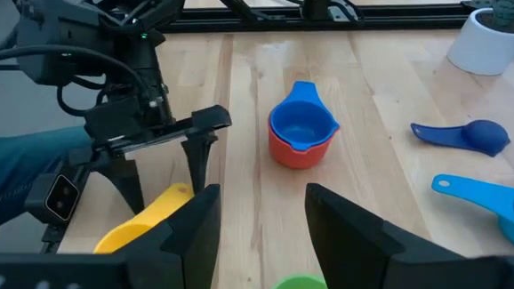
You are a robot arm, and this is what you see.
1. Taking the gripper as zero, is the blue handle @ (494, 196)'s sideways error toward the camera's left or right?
Right.
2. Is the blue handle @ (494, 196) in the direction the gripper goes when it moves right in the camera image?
Yes.
